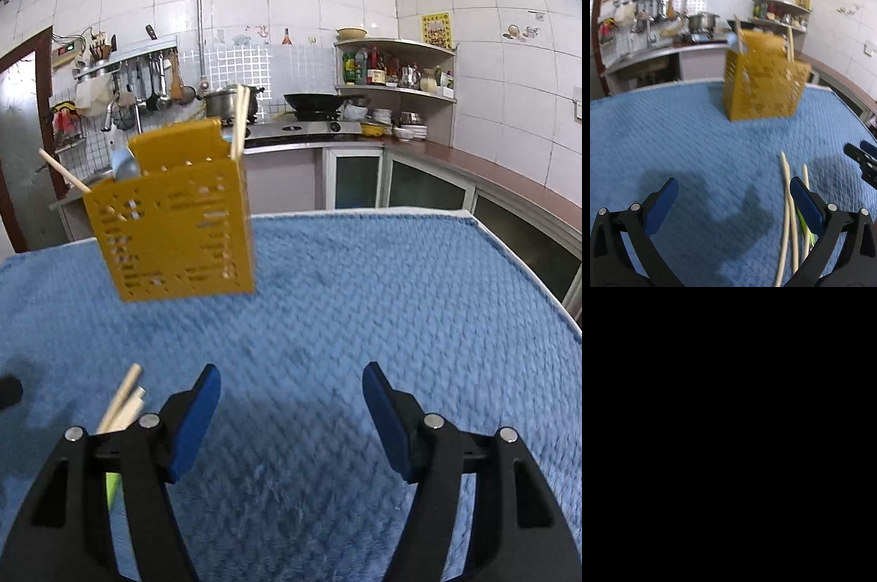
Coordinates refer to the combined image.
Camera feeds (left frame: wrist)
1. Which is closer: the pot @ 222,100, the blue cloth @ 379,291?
The blue cloth.
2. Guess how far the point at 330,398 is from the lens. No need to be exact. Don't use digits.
Seventeen centimetres.
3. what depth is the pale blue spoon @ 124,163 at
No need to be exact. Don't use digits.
Twenty-three centimetres.
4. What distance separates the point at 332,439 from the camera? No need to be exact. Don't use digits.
Fifteen centimetres.
